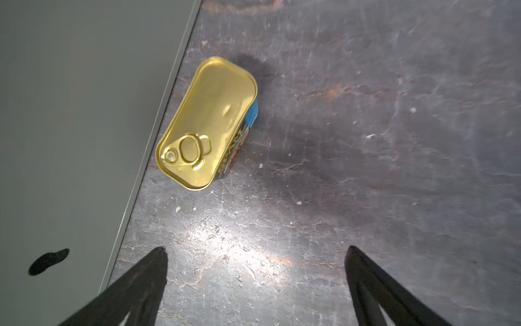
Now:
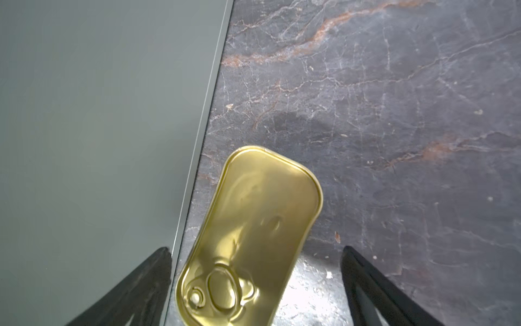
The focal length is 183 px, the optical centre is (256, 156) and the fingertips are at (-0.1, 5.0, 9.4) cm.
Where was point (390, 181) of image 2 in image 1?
[305, 108]
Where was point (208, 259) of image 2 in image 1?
[181, 132]
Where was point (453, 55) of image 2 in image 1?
[352, 35]
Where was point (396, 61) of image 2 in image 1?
[321, 32]
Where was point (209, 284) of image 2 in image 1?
[180, 146]
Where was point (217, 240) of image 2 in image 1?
[188, 119]
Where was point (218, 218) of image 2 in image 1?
[189, 105]
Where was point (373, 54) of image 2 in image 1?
[309, 24]
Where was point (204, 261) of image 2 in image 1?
[178, 133]
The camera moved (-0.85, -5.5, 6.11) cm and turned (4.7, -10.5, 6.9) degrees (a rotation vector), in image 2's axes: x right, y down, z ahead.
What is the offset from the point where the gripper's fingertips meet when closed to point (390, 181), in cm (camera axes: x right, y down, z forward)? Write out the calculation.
Match in image 1: (305, 108)
Lens distortion: small, but non-square pixels can throw off triangulation
Depth by eye: about 12.2 cm
Right of the camera = (x - centre x) * depth / focal length = (390 - 256) * 12.2 / 183 = 8.9 cm
Down from the camera = (y - centre y) * depth / focal length = (181 - 156) * 12.2 / 183 = 1.7 cm
Offset = (right, down, depth) - fingertips = (8.9, 1.7, 12.2) - (-0.1, 5.0, 9.4) = (9.0, -3.3, 2.8) cm
Would closing now pinch that exact spot? no
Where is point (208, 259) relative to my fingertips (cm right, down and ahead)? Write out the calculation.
Match in image 1: (181, 132)
Lens distortion: small, but non-square pixels can throw off triangulation
Depth by eye: about 10.2 cm
Right of the camera: about -2.7 cm
Down from the camera: about 5.4 cm
Offset = (right, down, depth) - fingertips = (-2.7, 5.4, 10.2) - (-0.1, 5.0, 9.4) = (-2.6, 0.4, 0.8) cm
Would closing now pinch that exact spot? maybe
